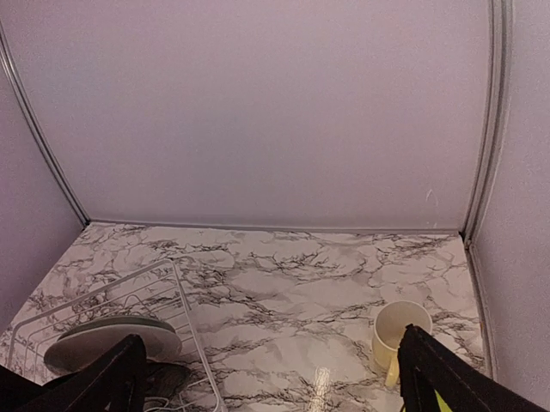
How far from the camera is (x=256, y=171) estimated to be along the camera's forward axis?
63.8cm

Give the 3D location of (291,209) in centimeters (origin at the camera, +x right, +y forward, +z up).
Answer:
(5.5, 67.3, -1.1)

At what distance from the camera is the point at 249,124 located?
575mm

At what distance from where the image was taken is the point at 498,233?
432mm

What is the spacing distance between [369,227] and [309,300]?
0.755 feet

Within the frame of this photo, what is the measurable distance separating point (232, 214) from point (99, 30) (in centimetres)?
55.5

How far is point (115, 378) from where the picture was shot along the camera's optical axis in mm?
72

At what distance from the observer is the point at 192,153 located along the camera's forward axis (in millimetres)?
657

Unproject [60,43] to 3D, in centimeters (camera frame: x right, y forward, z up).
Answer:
(-53.2, 55.3, 41.4)

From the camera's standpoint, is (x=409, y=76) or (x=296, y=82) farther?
(x=296, y=82)

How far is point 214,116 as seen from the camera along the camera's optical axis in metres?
0.585

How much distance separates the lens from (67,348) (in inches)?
11.02

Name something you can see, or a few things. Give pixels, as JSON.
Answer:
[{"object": "mug", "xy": [399, 330]}]

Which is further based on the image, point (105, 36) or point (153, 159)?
point (153, 159)

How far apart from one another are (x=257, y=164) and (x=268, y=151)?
0.043 m

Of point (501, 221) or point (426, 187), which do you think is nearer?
point (501, 221)

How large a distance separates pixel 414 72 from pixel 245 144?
14.15 inches

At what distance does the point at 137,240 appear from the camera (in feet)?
2.542
